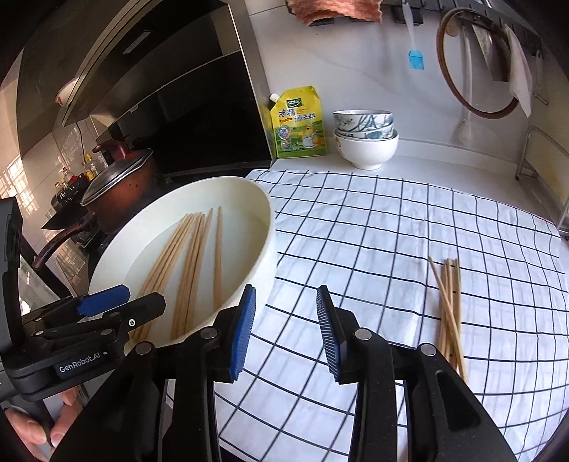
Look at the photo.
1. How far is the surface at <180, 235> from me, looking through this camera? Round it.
0.32 m.
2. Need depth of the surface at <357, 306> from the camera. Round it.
0.22 m.
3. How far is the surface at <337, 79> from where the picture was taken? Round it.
0.37 m.
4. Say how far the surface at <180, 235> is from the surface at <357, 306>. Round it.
0.28 m.
